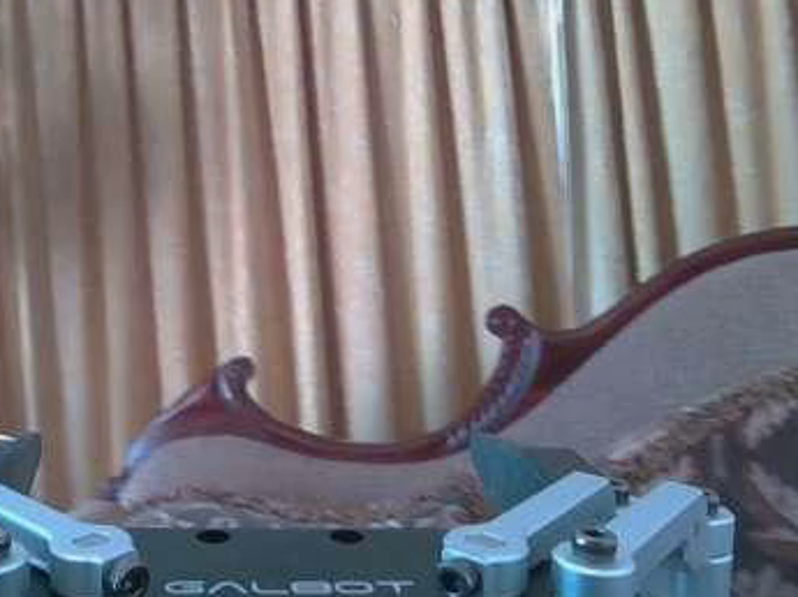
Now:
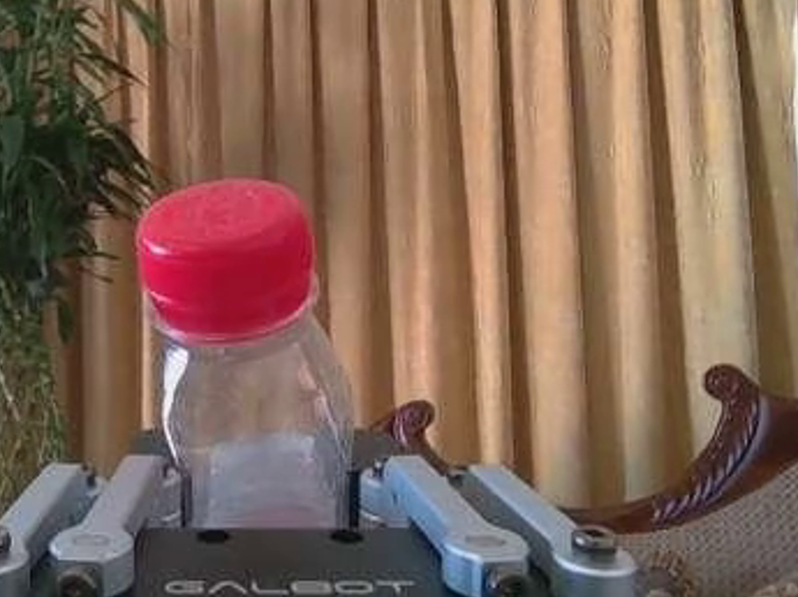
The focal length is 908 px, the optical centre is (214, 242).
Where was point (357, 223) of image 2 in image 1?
[175, 192]
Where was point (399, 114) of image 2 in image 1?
[210, 87]
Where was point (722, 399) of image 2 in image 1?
[501, 335]
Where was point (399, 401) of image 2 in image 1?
[221, 359]
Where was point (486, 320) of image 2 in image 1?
[299, 278]
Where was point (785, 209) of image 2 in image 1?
[549, 165]
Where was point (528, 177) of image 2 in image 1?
[331, 143]
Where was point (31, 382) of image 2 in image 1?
out of view
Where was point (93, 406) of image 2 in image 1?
out of view
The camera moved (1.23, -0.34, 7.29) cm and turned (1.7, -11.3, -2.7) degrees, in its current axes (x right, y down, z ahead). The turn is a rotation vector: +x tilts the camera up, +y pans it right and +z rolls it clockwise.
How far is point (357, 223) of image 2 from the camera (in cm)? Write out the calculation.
In image 1: (175, 192)
Lens distortion: small
Without the rotation = (175, 192) rotated by (-1.7, 11.3, 2.7) degrees = (357, 221)
Parallax in y = 221 - 223 = -2 px, too small to triangulate
Depth by eye ≈ 249.2 cm
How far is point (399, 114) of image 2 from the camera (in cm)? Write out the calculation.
In image 1: (210, 87)
Lens distortion: small
Without the rotation = (210, 87) rotated by (-1.7, 11.3, 2.7) degrees = (398, 116)
Parallax in y = 116 - 114 = 2 px, too small to triangulate
Depth by eye ≈ 244.8 cm
